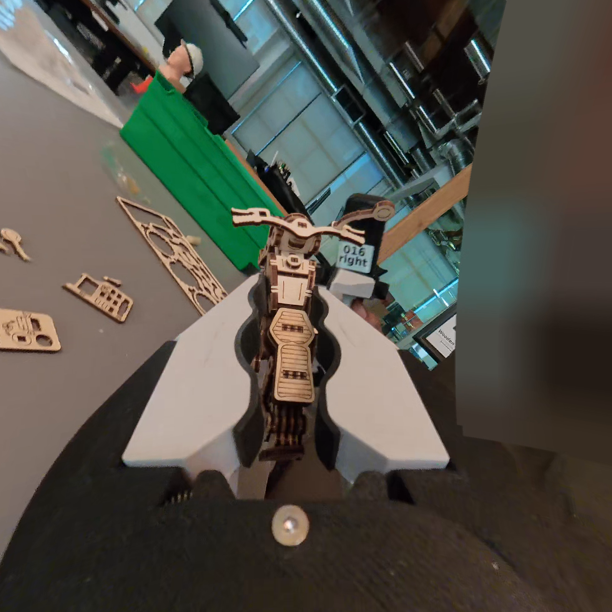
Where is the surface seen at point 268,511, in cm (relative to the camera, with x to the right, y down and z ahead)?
(-0.6, 3.4, 5.1)

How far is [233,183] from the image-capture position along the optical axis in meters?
0.456

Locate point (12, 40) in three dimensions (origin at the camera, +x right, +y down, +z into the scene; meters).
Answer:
(-0.338, -0.305, 0.353)

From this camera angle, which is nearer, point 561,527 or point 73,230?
point 561,527

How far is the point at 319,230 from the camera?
0.475 feet

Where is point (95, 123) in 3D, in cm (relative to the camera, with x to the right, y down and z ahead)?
(-27.5, -23.7, 40.2)

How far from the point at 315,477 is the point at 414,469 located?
0.668 feet

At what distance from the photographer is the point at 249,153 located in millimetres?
1853

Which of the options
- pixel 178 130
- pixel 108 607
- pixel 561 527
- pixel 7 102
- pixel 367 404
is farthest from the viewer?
pixel 178 130

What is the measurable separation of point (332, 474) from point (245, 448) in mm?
209

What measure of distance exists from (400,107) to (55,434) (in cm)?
532.4

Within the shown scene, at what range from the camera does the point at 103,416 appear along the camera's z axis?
2.75 inches

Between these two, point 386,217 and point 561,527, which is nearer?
point 561,527

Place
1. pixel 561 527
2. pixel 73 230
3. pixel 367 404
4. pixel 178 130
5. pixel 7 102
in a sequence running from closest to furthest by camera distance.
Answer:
pixel 367 404 → pixel 561 527 → pixel 73 230 → pixel 7 102 → pixel 178 130

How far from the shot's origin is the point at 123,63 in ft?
8.202

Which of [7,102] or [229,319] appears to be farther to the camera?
[7,102]

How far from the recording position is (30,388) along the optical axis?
126mm

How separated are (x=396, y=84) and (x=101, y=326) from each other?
501.8 centimetres

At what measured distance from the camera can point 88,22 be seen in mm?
1907

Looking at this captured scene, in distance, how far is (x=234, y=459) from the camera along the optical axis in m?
0.068

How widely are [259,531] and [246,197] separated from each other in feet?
1.522

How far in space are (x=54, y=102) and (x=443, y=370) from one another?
52.2 centimetres

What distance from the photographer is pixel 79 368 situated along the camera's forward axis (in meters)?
0.151
